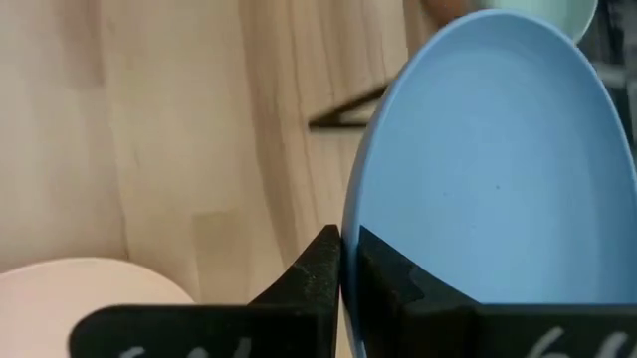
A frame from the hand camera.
[INFO] the blue plate at 492,182 separation from fingertips: 8.8 cm
